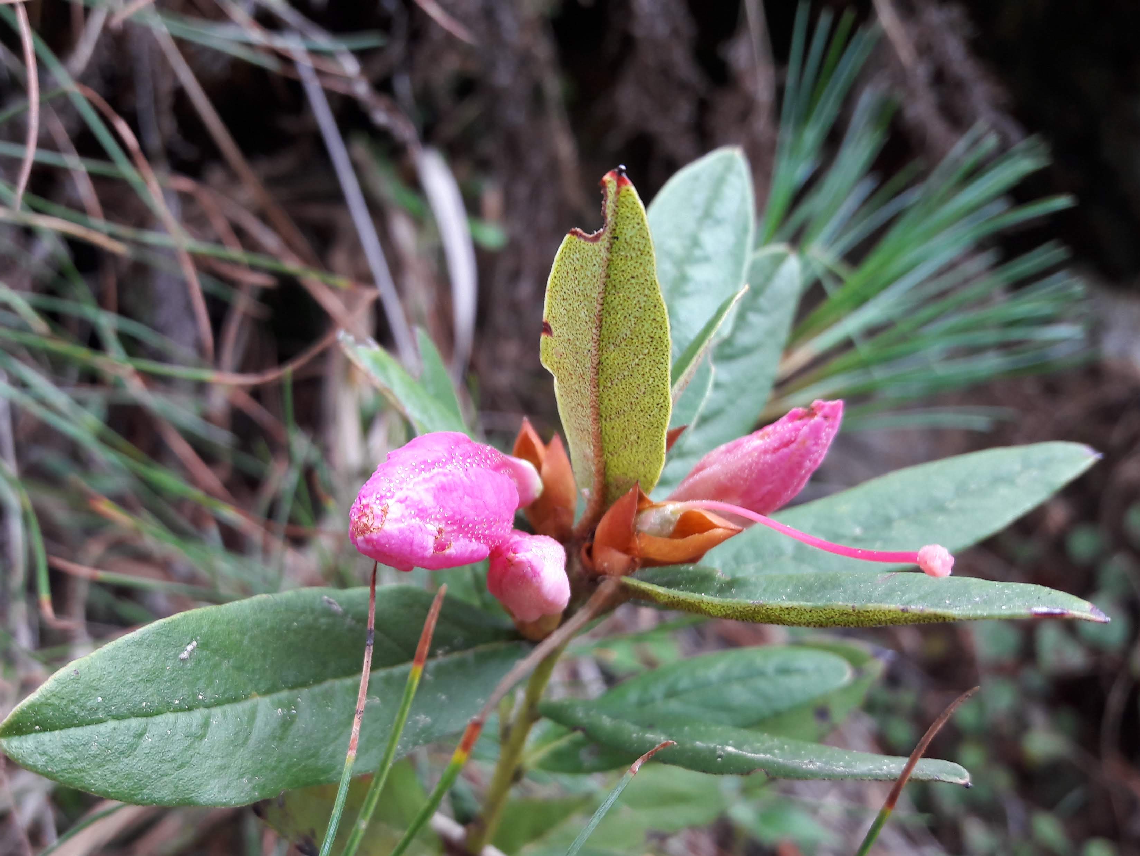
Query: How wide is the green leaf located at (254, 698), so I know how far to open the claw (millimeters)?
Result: 32
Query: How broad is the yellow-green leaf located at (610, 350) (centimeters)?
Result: 2.1
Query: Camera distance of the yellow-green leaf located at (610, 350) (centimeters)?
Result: 15.9
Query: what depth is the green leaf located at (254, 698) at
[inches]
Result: 6.6
